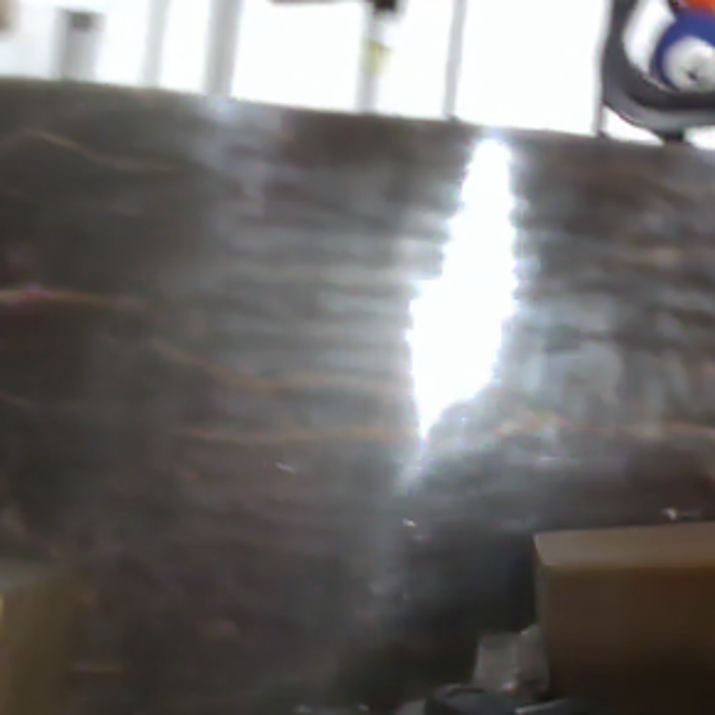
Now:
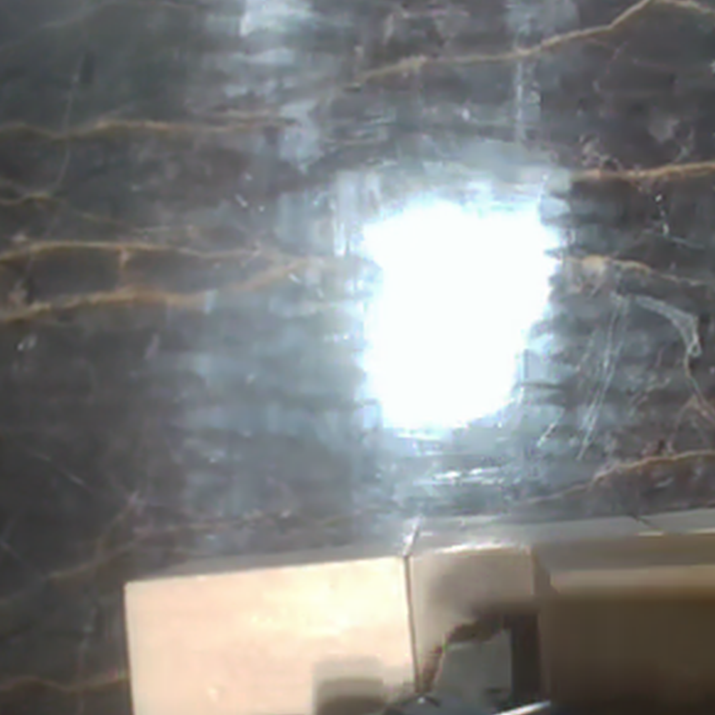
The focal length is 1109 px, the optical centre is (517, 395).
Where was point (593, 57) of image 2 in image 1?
out of view
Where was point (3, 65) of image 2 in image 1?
[299, 208]
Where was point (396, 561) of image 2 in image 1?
out of view
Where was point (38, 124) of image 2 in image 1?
[324, 265]
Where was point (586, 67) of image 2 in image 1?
out of view
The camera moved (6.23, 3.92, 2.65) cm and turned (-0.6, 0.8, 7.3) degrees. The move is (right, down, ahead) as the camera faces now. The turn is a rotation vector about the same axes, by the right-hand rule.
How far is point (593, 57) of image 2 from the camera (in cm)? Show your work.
Same point in image 1: out of view, so can't triangulate
Depth ≈ 30.9 cm
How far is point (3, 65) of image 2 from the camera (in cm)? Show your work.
Same point in image 1: (299, 208)
Lens distortion: small
Corrected for the turn = (299, 208) rotated by (0.6, -0.8, -7.3) degrees = (260, 226)
Shift in x = 260 − 3 = 257 px
Pixels from centre = 260 − 517 = -257 px
Depth = (focal length × move right − pixels from centre × move ahead) ÷ shift = (1109 × 6.23 − (-257) × 2.65) ÷ 257 = (6909.07 − (-681.05)) ÷ 257 = 7590.12 ÷ 257 = 29.5 cm
